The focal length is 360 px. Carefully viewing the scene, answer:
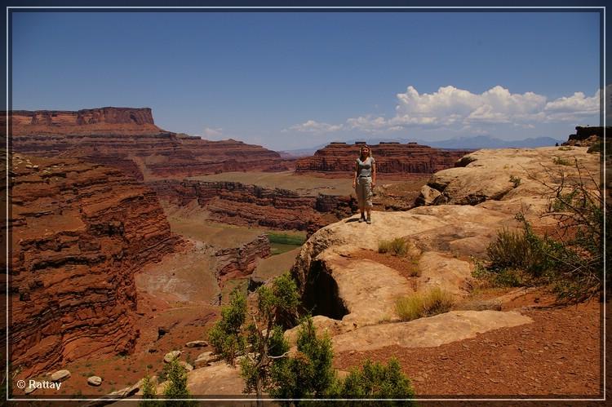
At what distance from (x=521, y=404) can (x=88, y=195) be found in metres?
37.8

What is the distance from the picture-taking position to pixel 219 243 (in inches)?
1673

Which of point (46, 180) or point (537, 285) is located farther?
point (46, 180)

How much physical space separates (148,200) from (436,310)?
40.6 meters

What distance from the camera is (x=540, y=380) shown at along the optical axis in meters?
3.69

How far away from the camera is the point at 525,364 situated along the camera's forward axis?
13.1 ft

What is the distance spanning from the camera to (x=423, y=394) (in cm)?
381

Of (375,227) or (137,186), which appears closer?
(375,227)

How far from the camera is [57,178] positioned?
32344mm

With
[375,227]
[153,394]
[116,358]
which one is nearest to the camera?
[153,394]

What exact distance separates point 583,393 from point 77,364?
17.8 meters

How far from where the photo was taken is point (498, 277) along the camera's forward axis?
6.59 metres

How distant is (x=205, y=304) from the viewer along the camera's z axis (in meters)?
27.8

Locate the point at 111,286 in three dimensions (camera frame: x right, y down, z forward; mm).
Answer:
(-9676, 4138, 18094)

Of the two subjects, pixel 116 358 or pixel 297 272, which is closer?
pixel 297 272

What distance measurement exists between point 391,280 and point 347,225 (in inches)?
119

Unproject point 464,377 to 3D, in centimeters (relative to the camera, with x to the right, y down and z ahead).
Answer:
(173, 189, 396)

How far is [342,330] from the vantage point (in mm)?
6012

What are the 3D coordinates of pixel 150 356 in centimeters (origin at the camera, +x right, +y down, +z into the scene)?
(-720, 707, 1686)

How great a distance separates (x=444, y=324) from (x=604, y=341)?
1742mm

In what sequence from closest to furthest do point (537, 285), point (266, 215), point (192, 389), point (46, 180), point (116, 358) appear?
point (192, 389), point (537, 285), point (116, 358), point (46, 180), point (266, 215)

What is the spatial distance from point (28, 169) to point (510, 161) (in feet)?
116

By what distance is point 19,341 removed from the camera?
44.6 ft
